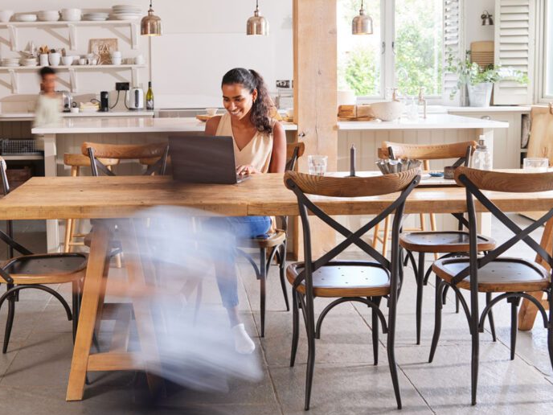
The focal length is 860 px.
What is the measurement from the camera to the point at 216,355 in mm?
3809

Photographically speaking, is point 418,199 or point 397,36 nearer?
point 418,199

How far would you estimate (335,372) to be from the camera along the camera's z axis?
355cm

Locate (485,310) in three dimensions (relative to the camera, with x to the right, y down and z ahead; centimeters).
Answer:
(79, 39, 322)

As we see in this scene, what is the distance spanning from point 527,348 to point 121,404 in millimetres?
1819

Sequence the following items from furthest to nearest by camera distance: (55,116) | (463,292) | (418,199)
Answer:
(55,116)
(463,292)
(418,199)

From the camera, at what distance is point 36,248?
6370mm

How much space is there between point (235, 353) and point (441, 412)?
104 centimetres

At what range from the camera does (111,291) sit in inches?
181

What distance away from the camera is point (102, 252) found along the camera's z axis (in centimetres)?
329

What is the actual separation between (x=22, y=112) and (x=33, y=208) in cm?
646

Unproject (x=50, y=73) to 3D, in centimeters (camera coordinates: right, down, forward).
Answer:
(-209, -123, 790)

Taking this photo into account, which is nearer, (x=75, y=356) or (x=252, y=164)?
(x=75, y=356)

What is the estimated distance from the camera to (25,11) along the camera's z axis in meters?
9.32

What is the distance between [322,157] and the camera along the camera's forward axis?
3659 millimetres

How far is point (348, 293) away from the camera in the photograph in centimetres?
314

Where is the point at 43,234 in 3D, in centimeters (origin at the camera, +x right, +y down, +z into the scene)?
(-191, 22, 699)

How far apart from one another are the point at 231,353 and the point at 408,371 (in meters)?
0.78

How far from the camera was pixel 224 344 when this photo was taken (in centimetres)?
391

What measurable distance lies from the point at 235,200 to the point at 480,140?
1.22 metres

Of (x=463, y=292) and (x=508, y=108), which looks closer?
(x=463, y=292)

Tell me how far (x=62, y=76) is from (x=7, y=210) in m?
6.56

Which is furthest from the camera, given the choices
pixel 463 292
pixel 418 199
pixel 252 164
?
pixel 463 292
